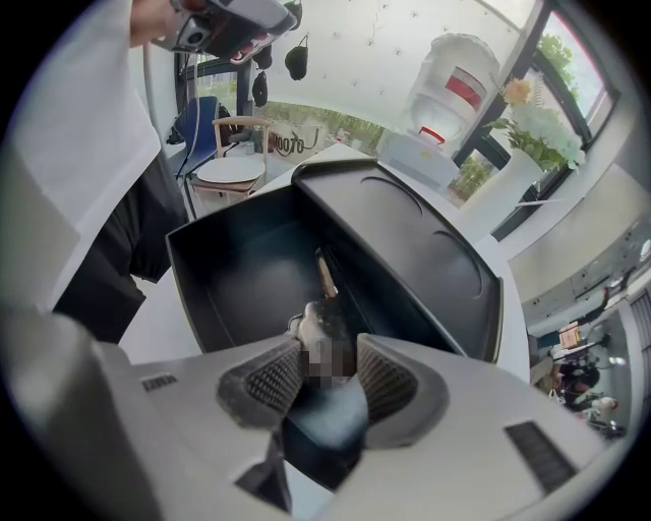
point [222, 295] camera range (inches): 5.0
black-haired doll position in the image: Can't see any black-haired doll.
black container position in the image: [219, 276]
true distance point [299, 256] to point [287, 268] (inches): 0.7
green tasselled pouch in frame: No.
